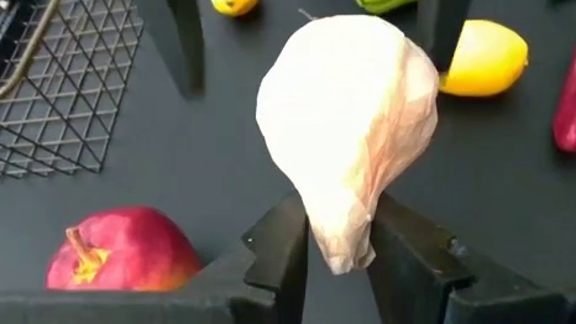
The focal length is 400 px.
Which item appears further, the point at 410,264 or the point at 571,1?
the point at 571,1

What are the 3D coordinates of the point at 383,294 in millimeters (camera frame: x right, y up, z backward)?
(20, -28, -86)

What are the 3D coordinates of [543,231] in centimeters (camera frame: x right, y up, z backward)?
(15.7, -4.3, -24.2)

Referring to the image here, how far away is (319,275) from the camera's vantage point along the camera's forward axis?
0.260 metres

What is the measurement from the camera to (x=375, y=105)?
0.281ft

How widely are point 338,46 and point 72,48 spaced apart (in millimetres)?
428

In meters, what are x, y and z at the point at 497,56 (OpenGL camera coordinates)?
(0.137, 0.069, -0.253)

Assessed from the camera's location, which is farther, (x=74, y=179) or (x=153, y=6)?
(x=74, y=179)

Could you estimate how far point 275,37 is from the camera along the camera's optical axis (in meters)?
0.371

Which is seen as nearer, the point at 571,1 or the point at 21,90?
the point at 571,1

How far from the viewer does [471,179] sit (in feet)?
0.876

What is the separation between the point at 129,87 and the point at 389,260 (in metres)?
0.360

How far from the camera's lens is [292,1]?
39.0 centimetres

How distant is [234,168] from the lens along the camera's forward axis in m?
0.313

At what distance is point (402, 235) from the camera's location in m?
0.075

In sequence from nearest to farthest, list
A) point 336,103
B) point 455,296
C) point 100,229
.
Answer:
point 455,296, point 336,103, point 100,229

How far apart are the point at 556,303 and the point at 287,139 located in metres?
0.066

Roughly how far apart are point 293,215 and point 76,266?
17.0 cm

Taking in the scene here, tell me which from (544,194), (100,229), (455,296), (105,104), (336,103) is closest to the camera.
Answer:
(455,296)

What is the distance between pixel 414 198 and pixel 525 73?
0.134m

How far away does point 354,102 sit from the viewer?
0.087 metres

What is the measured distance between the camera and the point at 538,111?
0.279 metres

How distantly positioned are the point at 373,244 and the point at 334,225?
0.012 meters
